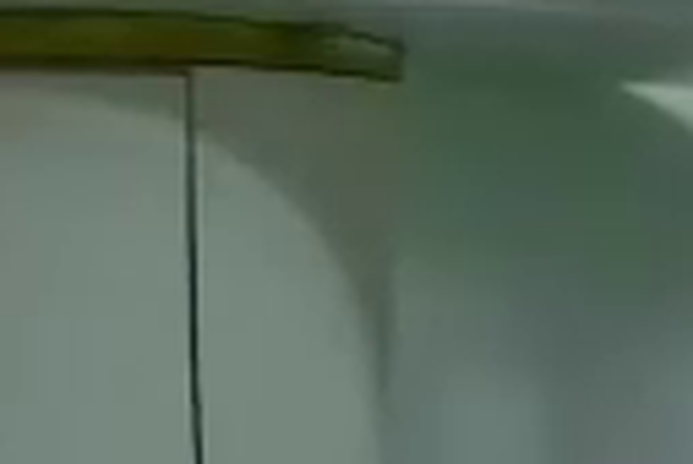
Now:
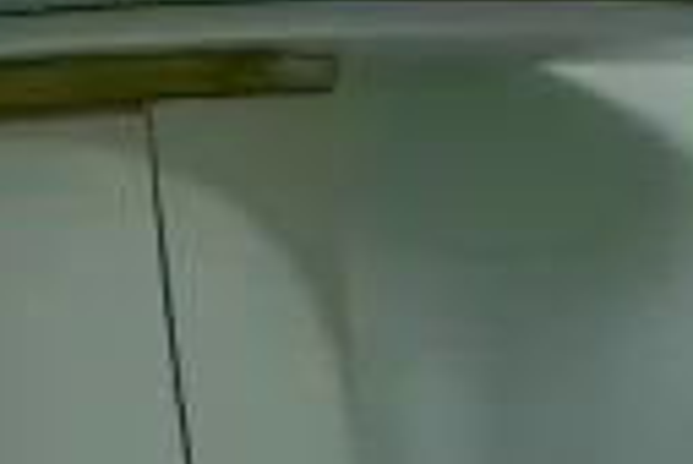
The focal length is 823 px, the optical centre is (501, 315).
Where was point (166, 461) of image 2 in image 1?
[178, 449]
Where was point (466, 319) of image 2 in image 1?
[521, 340]
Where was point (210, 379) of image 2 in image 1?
[233, 367]
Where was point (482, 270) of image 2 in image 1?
[542, 290]
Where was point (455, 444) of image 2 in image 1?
out of view
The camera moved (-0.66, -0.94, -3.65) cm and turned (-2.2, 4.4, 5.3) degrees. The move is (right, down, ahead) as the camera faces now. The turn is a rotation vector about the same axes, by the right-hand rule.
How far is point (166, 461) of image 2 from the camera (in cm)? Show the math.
In image 1: (178, 449)
Lens distortion: too large to triangulate
Estimated depth ≈ 43.0 cm
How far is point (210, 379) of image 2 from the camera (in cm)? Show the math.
In image 1: (233, 367)
Lens distortion: too large to triangulate
Estimated depth ≈ 44.1 cm
